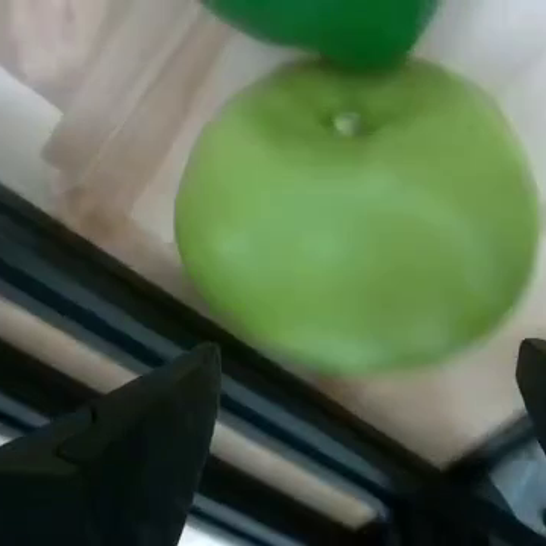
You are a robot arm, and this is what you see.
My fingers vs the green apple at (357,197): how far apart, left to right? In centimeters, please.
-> 0.4 cm left.
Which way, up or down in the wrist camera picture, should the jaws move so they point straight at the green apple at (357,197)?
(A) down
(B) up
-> B
